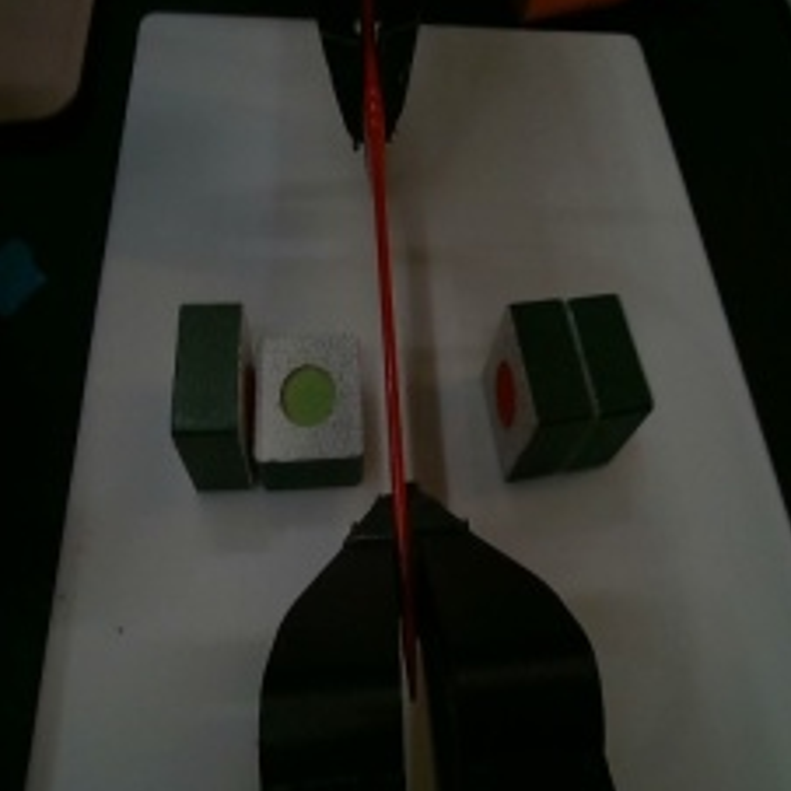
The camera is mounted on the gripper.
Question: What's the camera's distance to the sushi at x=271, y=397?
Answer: Approximately 16.3 centimeters.

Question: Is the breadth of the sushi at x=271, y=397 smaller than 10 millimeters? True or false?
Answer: False

